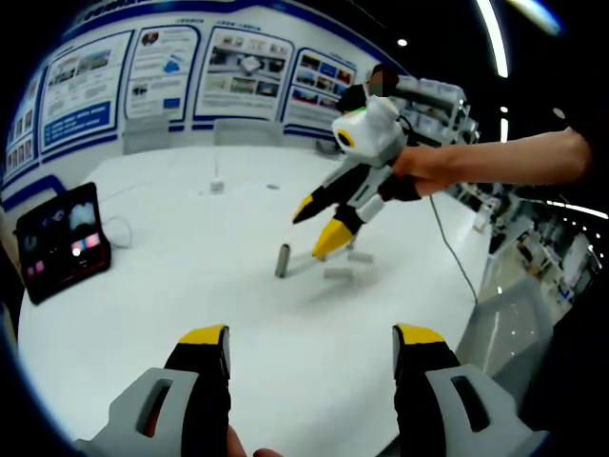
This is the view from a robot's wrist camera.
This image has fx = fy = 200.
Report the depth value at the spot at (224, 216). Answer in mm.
394 mm
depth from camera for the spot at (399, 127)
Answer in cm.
19 cm
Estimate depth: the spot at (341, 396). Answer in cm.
16 cm
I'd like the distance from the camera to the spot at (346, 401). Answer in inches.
6 in
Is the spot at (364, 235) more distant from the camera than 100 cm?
Nope
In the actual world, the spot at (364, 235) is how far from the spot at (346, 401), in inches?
14 in
